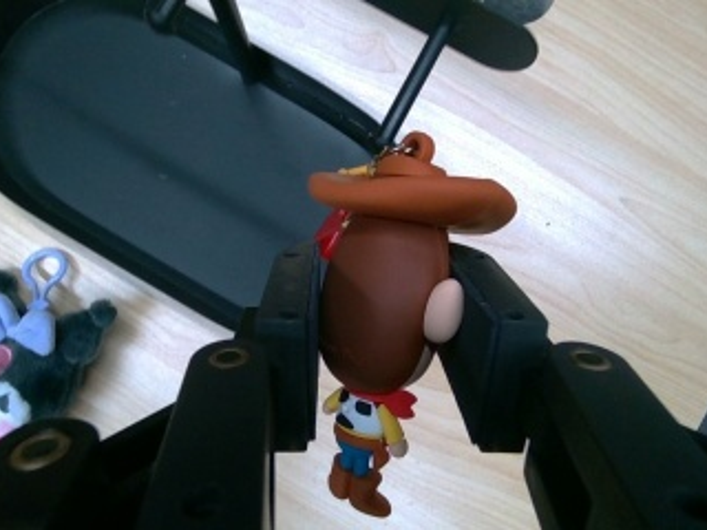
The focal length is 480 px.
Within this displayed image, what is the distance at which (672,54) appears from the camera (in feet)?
1.064

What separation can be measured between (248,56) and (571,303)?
0.842ft

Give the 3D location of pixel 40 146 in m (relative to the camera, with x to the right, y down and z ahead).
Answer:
(-0.203, -0.077, 0.303)

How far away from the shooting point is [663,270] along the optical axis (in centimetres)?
32.5

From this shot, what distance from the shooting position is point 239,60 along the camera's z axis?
28.4cm

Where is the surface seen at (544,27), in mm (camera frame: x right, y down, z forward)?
(127, -158, 320)

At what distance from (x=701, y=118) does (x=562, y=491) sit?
1.162 feet

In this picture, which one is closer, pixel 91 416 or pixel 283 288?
pixel 283 288

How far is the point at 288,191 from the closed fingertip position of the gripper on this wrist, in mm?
210

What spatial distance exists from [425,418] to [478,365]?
25.3 cm

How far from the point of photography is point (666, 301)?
32.5 cm

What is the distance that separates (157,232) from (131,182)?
3.7 cm

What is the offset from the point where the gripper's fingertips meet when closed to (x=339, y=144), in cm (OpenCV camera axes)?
(-1.5, -8.5, 19.9)

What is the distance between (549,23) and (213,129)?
0.232m

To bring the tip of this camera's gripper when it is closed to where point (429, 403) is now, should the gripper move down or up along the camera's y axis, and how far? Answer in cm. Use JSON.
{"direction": "down", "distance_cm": 8.4}

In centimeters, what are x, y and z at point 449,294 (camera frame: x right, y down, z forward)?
(1.8, 0.6, 9.0)

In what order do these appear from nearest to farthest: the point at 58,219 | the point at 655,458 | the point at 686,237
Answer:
1. the point at 655,458
2. the point at 58,219
3. the point at 686,237

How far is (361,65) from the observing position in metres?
0.313

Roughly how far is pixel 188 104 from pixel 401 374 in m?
0.274

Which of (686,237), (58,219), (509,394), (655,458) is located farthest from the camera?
(686,237)

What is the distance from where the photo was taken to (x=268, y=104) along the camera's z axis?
309mm

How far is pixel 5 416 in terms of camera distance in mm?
259

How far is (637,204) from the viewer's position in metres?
0.323

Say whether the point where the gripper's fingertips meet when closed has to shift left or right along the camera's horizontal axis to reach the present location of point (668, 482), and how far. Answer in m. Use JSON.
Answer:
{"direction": "right", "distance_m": 0.027}

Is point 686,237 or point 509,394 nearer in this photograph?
point 509,394

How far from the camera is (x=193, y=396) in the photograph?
0.203 ft

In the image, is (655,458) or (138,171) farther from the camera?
(138,171)
